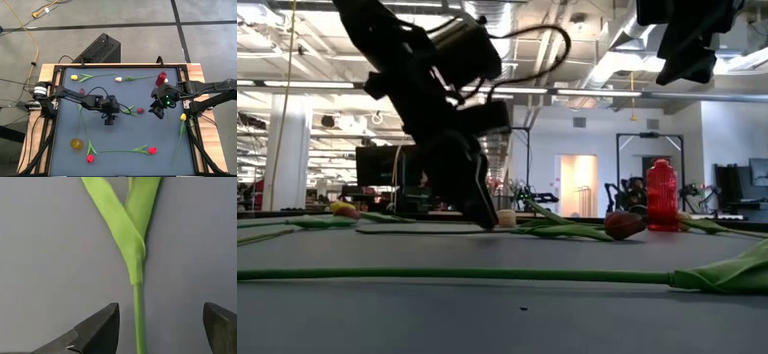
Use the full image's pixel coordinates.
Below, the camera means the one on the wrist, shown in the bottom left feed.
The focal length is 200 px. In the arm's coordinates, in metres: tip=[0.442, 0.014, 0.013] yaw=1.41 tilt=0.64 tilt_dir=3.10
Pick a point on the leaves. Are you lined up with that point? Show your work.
Leaves: at (128, 226)
Spot straight below the gripper: (161, 315)
Gap right in the picture ≈ -0.020 m
Gap up in the picture ≈ 0.055 m
Picture right, in the arm's axes = (cos(yaw), sin(yaw)) = (cos(1.41), sin(1.41)) = (0.160, 0.987)
Picture up, in the arm's axes = (-sin(yaw), cos(yaw)) = (-0.987, 0.160)
Move = gap right × picture right + gap up × picture up = -0.020 × (0.160, 0.987) + 0.055 × (-0.987, 0.160) = (-0.057, -0.011) m
Goal = tip + move = (0.442, 0.014) + (-0.057, -0.011) = (0.385, 0.003) m
Length of the move = √((-0.057)² + (-0.011)²) = 0.058 m
Lined up (within 0.02 m)? 0.058 ≥ 0.02, so no
